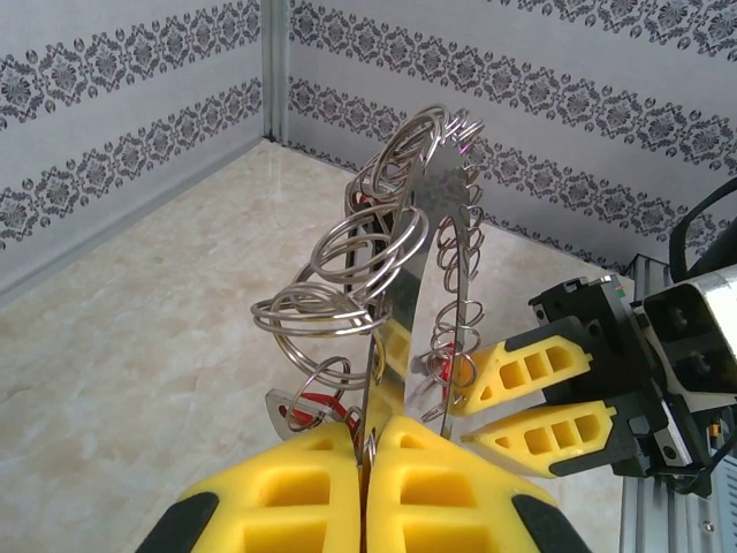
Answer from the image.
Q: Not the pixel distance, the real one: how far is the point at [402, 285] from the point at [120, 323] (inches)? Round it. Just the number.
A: 21
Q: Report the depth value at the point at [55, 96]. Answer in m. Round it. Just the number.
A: 0.54
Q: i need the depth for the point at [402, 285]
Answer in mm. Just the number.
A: 84
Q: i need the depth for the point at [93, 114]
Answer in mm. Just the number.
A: 588
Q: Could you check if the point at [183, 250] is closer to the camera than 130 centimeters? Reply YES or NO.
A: YES
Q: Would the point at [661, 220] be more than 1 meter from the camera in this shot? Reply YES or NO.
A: NO
